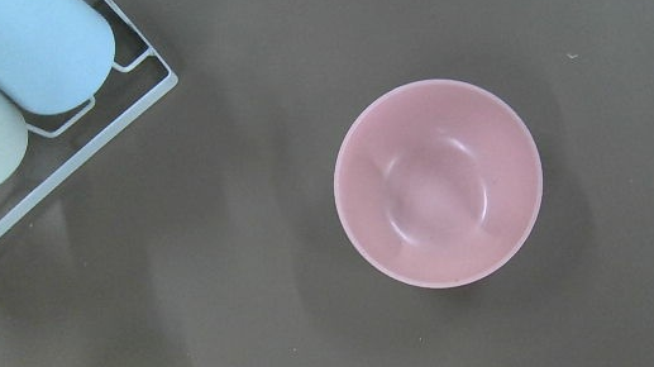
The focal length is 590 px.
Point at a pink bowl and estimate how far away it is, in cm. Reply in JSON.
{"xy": [438, 174], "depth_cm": 43.2}
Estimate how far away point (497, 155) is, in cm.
40.9
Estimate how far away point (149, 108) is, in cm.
44.7
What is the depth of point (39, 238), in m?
0.438
